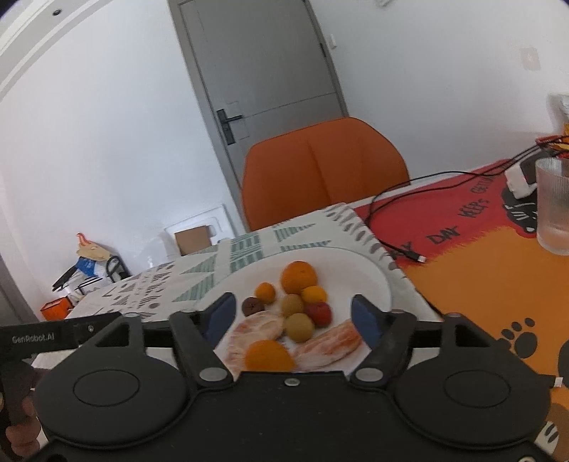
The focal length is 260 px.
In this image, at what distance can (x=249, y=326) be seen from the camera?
24.1 cm

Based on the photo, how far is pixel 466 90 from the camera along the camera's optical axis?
0.56 meters

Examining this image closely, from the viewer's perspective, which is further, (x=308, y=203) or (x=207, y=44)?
(x=207, y=44)

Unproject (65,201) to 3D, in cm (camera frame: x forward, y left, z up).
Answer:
(145.8, 172.9, 25.5)

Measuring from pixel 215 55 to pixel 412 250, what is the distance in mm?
1638

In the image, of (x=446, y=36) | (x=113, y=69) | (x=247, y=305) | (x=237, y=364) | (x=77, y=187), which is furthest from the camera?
(x=77, y=187)

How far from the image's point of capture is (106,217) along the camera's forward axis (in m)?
1.57

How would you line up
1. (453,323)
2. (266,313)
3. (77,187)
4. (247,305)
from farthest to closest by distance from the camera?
(77,187)
(247,305)
(266,313)
(453,323)

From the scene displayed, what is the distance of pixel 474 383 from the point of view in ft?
0.14

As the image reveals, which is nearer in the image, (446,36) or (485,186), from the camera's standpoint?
(485,186)

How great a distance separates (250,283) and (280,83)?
1.51 m

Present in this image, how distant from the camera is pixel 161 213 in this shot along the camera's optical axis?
1.64m

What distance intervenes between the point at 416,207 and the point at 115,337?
0.45 meters

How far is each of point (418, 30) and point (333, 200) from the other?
26.29 inches

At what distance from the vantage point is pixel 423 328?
0.08m

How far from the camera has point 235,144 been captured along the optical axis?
1.55 m

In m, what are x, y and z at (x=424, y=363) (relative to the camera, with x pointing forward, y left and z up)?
(0.056, -0.034, -0.033)

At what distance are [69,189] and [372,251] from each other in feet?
6.95

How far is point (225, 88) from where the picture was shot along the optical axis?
1.41 metres

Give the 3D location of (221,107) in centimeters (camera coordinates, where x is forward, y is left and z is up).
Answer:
(145.0, 43.3, 77.9)

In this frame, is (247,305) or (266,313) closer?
(266,313)

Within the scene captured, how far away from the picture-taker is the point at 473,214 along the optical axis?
335 mm

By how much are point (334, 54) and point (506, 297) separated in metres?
1.63
